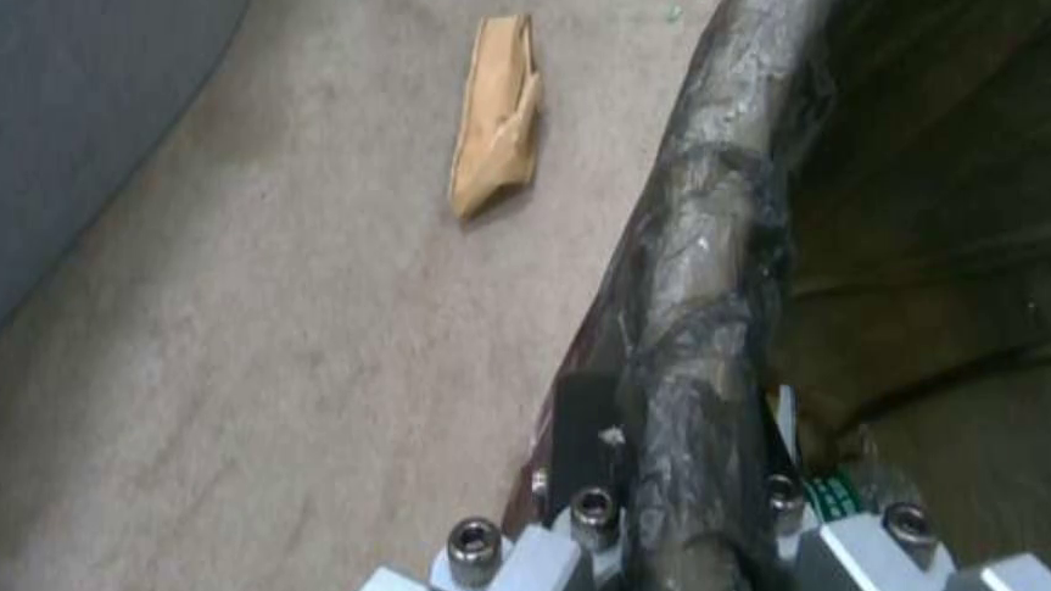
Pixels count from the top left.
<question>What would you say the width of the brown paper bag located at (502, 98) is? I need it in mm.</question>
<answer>72 millimeters</answer>
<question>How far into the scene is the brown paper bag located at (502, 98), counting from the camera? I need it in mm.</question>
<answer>587 millimeters</answer>
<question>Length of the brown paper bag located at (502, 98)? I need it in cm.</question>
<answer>16.9 centimeters</answer>
